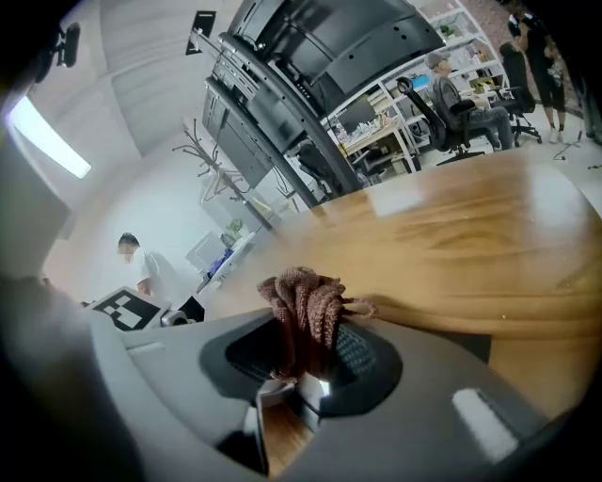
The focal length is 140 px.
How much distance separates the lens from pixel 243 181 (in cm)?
105.1

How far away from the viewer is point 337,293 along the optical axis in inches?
3.63

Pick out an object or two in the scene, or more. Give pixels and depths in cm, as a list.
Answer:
- cloth [304, 306]: 8.7 cm

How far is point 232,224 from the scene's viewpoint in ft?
3.71

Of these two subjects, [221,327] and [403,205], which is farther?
[403,205]

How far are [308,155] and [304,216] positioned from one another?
1134 millimetres

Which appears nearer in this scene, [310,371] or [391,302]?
[310,371]

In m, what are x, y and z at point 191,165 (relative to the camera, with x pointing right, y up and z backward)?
(-1.780, 1.196, -1.760)

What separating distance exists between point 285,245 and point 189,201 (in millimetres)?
2186

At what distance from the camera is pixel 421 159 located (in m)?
1.65

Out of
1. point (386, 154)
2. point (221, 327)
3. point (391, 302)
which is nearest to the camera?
point (221, 327)

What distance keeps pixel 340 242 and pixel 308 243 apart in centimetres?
10.5

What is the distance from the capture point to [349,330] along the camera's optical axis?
6.9 cm

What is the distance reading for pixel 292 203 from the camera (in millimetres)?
2100

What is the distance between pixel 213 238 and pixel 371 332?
1311mm

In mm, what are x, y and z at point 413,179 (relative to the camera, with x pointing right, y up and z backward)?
(241, 133, -251)

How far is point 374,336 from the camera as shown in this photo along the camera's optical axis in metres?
0.06

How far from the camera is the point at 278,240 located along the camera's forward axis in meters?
0.55
